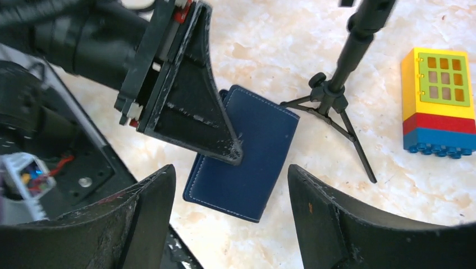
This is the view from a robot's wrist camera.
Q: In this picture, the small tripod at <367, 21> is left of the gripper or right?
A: It's right for the small tripod at <367, 21>.
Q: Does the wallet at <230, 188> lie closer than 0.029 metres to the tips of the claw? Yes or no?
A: no
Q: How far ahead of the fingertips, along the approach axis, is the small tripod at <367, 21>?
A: The small tripod at <367, 21> is 0.09 metres ahead.
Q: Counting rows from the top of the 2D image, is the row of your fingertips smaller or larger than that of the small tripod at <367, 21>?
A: The row number is larger for the fingertips.
